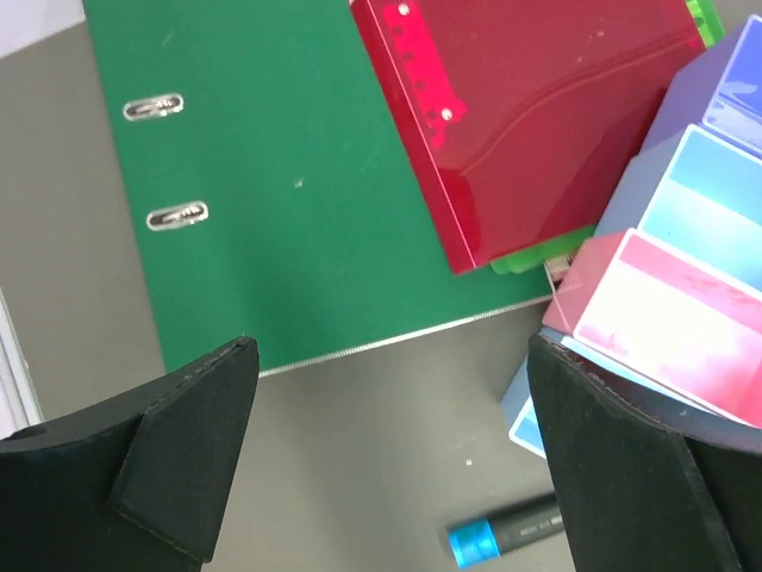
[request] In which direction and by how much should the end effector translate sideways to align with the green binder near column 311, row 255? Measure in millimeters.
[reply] left 54
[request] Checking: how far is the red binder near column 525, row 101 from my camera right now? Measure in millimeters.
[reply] 344
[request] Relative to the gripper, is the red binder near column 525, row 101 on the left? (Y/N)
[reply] N.
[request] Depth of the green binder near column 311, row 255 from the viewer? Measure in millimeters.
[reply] 320
